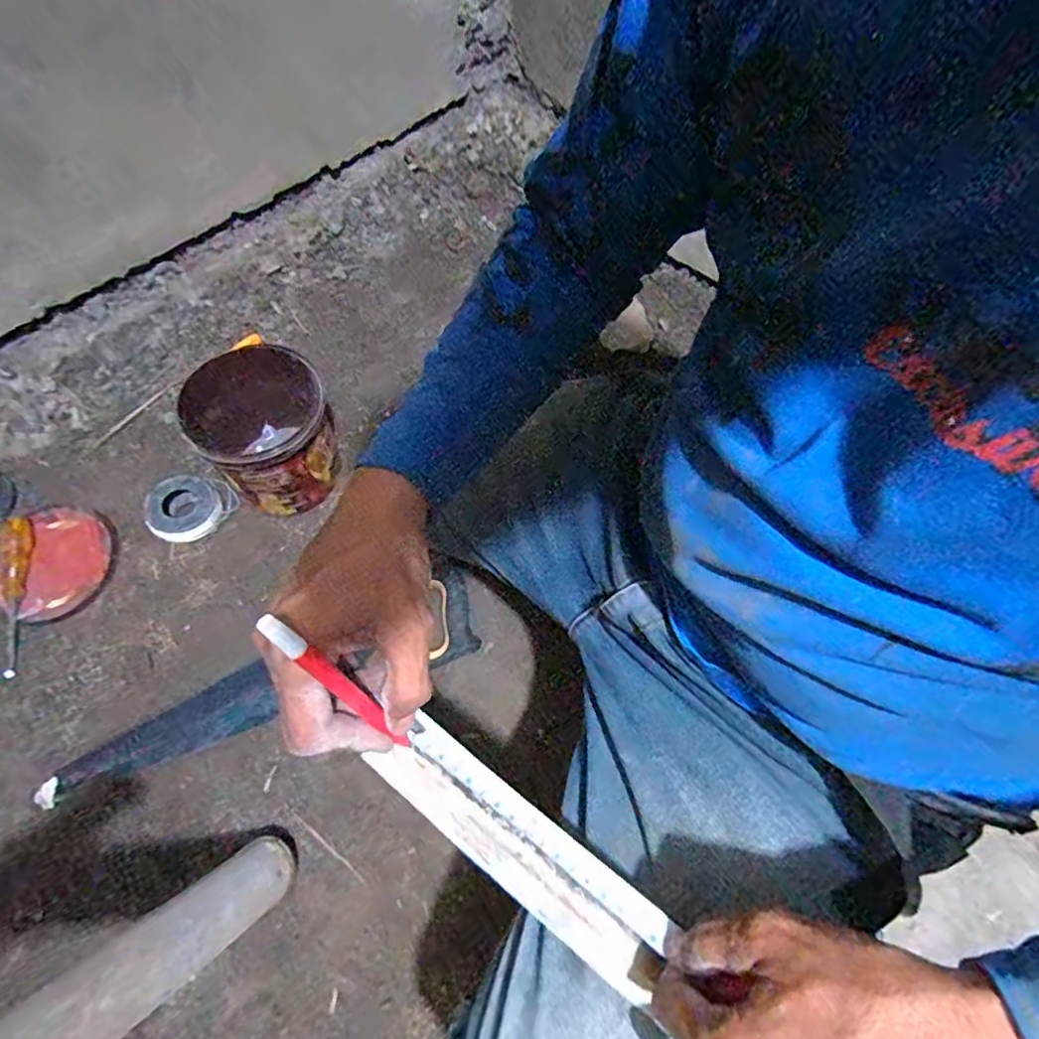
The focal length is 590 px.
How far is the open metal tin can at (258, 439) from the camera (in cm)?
74.8
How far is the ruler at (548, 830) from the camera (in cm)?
32.1
